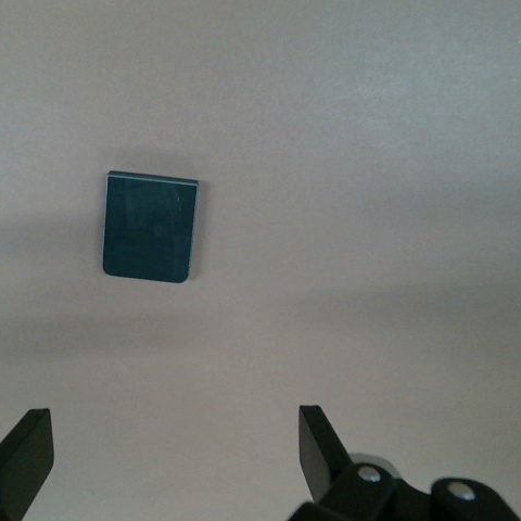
How wide is the phone where the fingers would close on it?
7cm
